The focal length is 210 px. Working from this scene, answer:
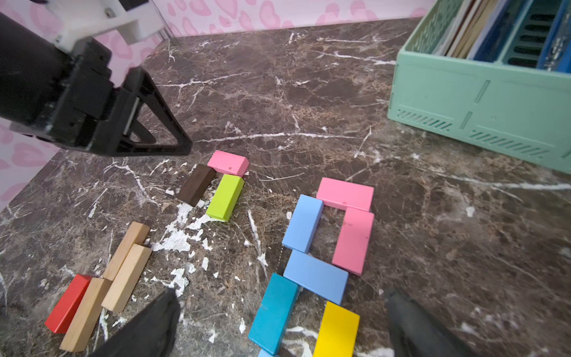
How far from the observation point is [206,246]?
0.914ft

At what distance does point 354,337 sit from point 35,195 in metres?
0.664

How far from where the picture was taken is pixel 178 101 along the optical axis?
1.552ft

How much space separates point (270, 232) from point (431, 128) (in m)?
0.234

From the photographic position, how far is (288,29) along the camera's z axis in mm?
500

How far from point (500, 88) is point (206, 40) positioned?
0.645 m

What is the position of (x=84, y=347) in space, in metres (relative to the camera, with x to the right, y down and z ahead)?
(-0.247, 0.193, 0.252)

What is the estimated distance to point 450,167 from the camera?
0.804 ft

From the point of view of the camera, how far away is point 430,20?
0.843ft

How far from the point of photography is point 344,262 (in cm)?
21.3

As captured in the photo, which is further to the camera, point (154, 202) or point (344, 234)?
point (154, 202)

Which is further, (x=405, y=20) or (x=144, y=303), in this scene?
(x=405, y=20)

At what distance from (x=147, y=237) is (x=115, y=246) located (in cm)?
5.8

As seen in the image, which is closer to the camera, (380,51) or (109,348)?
(109,348)

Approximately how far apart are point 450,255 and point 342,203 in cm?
11.0

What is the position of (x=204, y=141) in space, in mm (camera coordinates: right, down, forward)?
(-149, -62, 383)

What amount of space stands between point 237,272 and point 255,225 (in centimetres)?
5.7

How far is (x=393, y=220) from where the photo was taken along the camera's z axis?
234 mm

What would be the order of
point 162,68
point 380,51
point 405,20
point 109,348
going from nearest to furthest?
point 109,348 < point 380,51 < point 405,20 < point 162,68

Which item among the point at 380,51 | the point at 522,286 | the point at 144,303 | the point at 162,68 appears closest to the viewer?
the point at 522,286

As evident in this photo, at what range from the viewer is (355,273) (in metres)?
0.209

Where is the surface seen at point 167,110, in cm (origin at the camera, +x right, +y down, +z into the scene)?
(-10.1, -5.4, 18.0)

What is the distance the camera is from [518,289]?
0.597 ft
